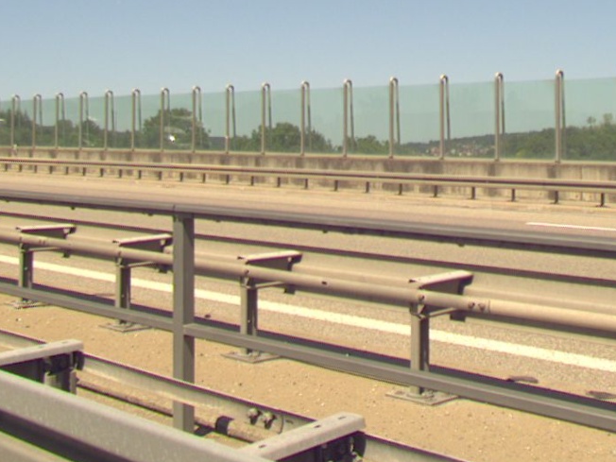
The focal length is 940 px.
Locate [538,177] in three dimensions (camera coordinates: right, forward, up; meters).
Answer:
(6.42, 26.08, 1.47)

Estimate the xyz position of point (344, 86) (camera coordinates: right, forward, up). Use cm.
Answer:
(121, 3119, 468)

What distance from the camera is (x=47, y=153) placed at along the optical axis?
145 ft

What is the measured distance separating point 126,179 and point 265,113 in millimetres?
8644

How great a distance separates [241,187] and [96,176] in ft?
30.8

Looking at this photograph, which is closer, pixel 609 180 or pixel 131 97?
pixel 609 180

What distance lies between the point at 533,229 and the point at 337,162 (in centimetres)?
1312

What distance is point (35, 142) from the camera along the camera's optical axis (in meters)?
45.3

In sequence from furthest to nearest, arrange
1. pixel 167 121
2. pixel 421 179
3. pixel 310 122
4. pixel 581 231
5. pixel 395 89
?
pixel 167 121 > pixel 310 122 > pixel 395 89 > pixel 421 179 > pixel 581 231

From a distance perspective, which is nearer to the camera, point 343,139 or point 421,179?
point 421,179

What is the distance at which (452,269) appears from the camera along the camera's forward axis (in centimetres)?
1158

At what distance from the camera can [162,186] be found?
36.5 m

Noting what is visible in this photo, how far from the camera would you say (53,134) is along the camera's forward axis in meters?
43.5

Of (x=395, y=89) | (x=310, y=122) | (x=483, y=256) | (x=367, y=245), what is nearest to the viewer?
(x=483, y=256)

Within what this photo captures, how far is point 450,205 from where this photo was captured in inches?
1043

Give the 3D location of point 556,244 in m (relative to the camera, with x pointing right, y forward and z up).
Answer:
(4.08, 15.46, -0.21)

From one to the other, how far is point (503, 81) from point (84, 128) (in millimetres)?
21841

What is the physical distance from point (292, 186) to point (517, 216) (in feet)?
36.4

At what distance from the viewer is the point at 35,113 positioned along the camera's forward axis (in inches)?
1775

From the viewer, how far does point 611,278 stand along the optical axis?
36.2 feet

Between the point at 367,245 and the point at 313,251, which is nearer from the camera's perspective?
the point at 313,251

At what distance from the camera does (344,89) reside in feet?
102

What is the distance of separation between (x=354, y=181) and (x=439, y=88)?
387 cm
